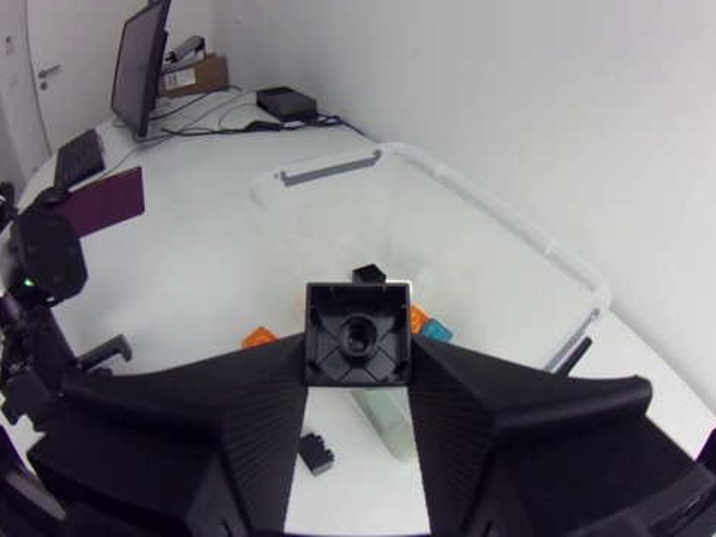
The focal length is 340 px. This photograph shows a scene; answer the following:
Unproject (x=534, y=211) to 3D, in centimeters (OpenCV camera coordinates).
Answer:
(30.5, -9.6, 52.3)

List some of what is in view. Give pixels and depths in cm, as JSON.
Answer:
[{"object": "black brick", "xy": [363, 336], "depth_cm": 9.6}]

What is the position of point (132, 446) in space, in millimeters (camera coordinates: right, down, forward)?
(-35, 28, 39)

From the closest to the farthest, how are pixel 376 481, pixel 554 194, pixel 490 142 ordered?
pixel 376 481 < pixel 554 194 < pixel 490 142

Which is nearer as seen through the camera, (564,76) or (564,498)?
(564,498)

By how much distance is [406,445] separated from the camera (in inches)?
9.66

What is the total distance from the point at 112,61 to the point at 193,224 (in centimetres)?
203.2

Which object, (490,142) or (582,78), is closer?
(582,78)

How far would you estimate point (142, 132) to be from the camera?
0.68 meters

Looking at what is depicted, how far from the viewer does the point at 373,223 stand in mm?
412

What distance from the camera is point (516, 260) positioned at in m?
0.28

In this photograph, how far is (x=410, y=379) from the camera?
8.9 cm

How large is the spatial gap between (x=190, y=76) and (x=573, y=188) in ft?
7.06

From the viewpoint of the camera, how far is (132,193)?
59.5 cm

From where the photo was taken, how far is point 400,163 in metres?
0.37

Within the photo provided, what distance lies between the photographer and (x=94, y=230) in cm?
50.0

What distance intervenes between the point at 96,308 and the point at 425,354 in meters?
0.49

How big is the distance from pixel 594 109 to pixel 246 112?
3.219ft
